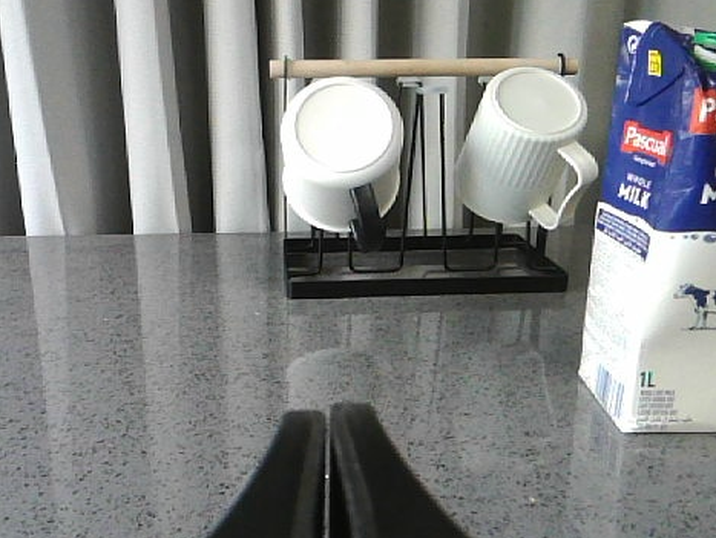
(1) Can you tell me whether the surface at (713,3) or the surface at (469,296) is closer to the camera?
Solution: The surface at (469,296) sits closer.
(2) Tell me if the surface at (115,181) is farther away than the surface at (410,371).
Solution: Yes
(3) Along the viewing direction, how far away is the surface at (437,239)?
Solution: It's roughly 70.8 cm from the lens.
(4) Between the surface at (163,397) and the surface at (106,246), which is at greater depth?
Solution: The surface at (106,246) is farther.
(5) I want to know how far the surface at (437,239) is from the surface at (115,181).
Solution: About 34.0 cm.
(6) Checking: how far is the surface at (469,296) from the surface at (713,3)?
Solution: That's roughly 40.9 cm.
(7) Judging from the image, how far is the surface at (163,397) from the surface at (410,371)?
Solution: I get 14.6 cm.
